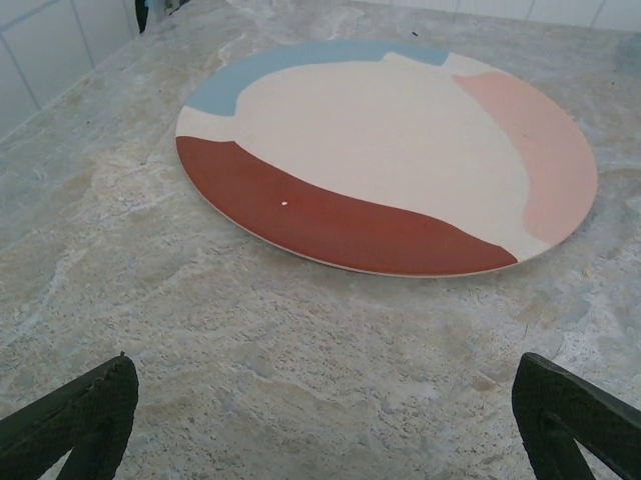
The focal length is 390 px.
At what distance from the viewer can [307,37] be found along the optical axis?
1.174 ft

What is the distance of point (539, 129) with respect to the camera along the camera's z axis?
25.3cm

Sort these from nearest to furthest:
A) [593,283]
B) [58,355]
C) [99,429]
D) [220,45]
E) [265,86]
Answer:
[99,429] < [58,355] < [593,283] < [265,86] < [220,45]

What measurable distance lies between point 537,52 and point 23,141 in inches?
16.37

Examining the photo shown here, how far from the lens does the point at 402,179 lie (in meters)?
0.215

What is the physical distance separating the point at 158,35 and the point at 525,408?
38.9cm

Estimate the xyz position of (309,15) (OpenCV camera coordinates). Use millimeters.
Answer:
(-9, -231, 397)

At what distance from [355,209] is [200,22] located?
0.961 ft

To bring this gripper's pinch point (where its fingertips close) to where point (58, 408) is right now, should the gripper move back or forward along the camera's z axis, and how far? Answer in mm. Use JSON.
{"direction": "back", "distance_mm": 27}

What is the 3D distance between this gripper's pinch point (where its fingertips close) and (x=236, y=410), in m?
0.053

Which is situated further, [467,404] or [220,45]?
[220,45]

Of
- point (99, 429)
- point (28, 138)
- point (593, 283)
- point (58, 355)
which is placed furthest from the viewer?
point (28, 138)

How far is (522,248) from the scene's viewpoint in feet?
0.591

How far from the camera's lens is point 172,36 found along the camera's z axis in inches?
13.62

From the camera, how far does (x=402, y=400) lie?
13.7cm

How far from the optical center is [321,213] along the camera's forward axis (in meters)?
0.191

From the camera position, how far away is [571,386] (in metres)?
0.074

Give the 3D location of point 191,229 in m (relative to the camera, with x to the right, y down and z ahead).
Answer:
(-0.061, -0.006, 0.188)

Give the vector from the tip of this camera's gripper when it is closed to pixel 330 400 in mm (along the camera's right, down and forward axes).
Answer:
(2, 22, 40)

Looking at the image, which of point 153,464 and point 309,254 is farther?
point 309,254

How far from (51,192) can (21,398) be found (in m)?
0.112

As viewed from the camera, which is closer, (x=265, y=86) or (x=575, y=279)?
(x=575, y=279)

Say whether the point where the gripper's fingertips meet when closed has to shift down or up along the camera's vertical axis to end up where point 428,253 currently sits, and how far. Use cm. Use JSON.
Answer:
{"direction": "up", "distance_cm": 2.8}

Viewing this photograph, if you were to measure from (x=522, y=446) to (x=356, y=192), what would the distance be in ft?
0.426

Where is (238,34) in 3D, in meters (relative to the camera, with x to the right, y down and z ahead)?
(-0.074, -0.190, 0.356)

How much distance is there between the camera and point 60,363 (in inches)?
5.52

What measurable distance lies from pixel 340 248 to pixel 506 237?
0.081 m
